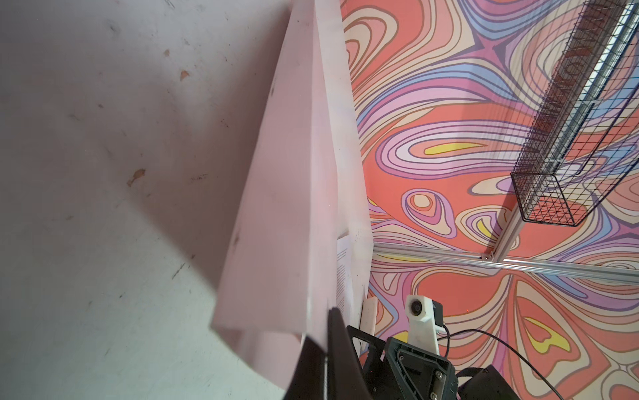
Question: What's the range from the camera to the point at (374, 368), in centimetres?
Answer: The point at (374, 368) sits about 29.8 cm away.

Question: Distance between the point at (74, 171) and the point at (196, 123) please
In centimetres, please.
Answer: approx 6.4 cm

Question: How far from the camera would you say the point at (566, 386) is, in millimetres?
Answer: Depth: 589 mm.

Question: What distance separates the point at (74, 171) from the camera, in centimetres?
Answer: Roughly 9.1 cm.

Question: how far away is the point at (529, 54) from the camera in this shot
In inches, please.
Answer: Roughly 17.4 in from the viewpoint.

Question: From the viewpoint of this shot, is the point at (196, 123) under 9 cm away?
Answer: No.

